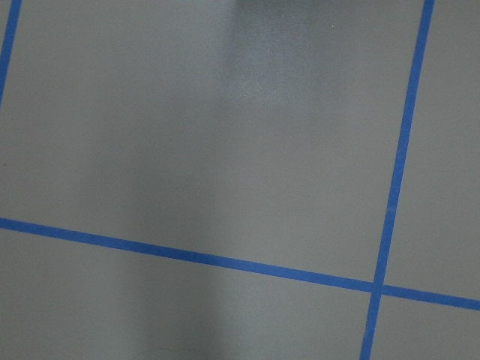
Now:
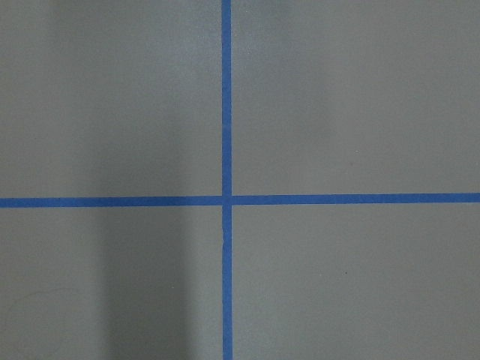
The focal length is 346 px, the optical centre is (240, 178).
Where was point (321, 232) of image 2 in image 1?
[468, 339]
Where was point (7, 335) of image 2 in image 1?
out of view
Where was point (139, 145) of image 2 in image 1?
[295, 214]
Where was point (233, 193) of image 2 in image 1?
[385, 283]
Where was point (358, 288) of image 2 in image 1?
out of view
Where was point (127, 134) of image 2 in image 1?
[285, 200]
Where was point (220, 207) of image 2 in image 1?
[369, 294]
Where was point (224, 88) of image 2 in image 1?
[396, 170]
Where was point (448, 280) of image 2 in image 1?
out of view
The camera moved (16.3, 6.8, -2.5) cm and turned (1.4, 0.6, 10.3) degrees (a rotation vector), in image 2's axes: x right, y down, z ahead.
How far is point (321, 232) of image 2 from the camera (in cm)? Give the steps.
Match in image 1: (468, 339)
Lens distortion: small
With the camera's turn undone = (468, 339) rotated by (-1.4, -0.6, -10.3) degrees = (491, 305)
Disparity in x = 491 - 321 = 170 px
Pixels from centre = 491 - 240 = 251 px
Depth = (focal length * move right - pixels from centre * move ahead) / disparity = (346 * 16.3 - 251 * (-2.5)) / 170 = (5639.8 - (-627.5)) / 170 = 6267.3 / 170 = 36.9 cm
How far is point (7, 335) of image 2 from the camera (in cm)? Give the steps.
Match in image 1: out of view, so can't triangulate
Estimated depth ~ 35.7 cm
